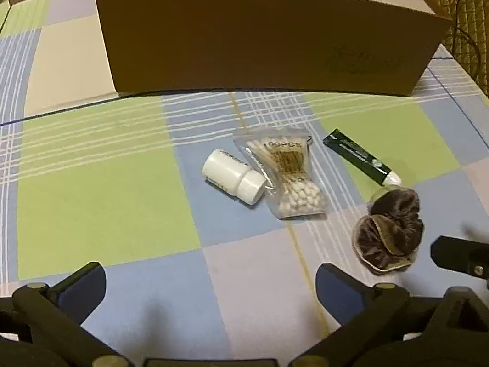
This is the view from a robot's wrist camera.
Of the white pill bottle and the brown cardboard box at [372, 38], the smaller one in real life is the white pill bottle.
In image terms, the vertical direction the brown cardboard box at [372, 38] must move to reach the white pill bottle is down.
To place the brown cardboard box at [372, 38] at the white pill bottle, the robot would have to move it horizontally to the left in the image.
